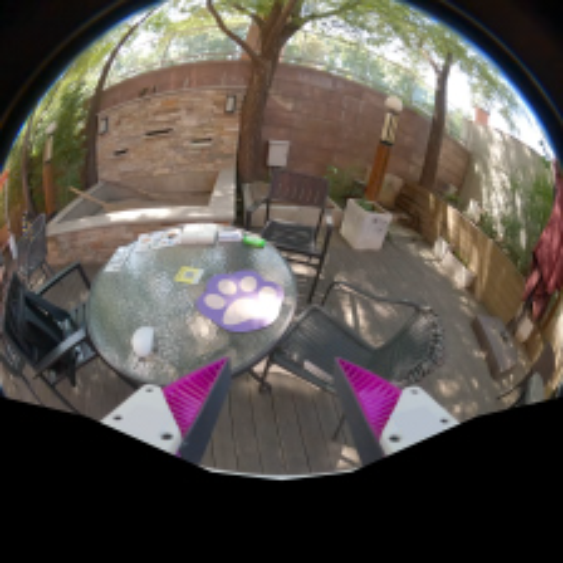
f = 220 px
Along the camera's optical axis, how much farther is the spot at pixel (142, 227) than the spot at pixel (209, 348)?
1.06 m

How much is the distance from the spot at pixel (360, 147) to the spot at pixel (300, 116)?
1.26 m

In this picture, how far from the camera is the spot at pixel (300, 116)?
2.86 m

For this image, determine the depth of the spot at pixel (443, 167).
3.33 m

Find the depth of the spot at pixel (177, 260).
0.78 m

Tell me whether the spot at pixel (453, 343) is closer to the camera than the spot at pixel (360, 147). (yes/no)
yes

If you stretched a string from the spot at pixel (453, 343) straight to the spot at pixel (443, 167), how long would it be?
4.07 m

